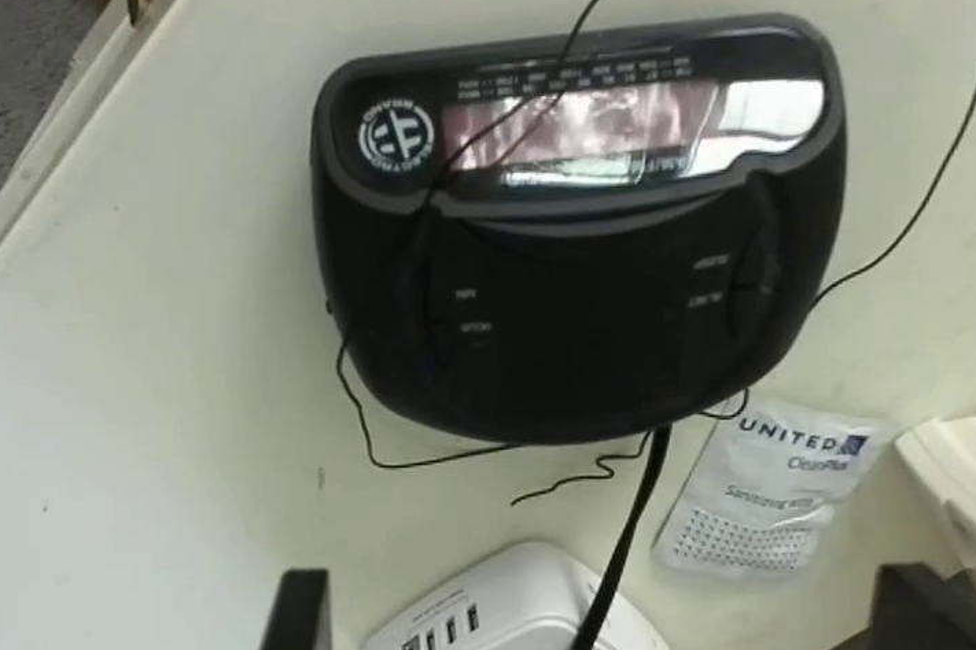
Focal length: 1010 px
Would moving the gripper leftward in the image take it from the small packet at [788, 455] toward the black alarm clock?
yes
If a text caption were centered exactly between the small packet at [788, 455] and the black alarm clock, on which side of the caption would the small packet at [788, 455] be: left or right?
right
